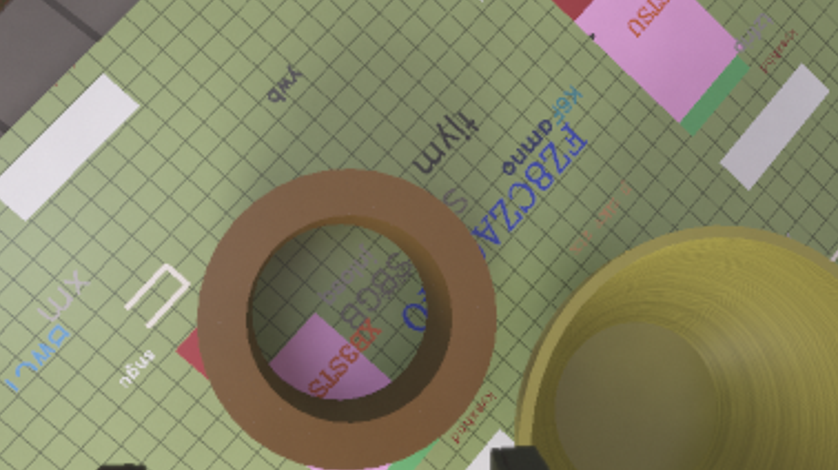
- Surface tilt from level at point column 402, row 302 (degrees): 0
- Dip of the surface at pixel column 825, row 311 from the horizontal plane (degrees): 71
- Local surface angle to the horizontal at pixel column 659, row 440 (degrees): 0
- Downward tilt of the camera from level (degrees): 79
